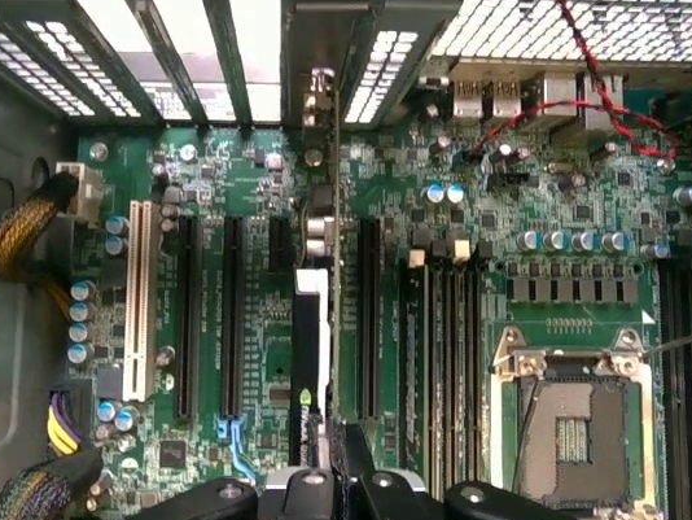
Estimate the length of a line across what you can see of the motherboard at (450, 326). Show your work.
Real size ≈ 26.8 cm
Edges: (77, 309), (660, 336)
Apparent size = √((660 − 77)² + (336 − 309)²) = 584 px
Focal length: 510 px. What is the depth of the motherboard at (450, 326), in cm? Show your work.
Depth = focal length × real size / apparent size = 510 × 26.8 / 584 = 23.4 cm
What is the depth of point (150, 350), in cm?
22.5
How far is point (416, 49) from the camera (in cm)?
15.7
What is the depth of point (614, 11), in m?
0.17
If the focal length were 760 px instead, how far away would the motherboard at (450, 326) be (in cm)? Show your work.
Depth = focal length × real size / apparent size = 760 × 26.8 / 584 = 34.9 cm
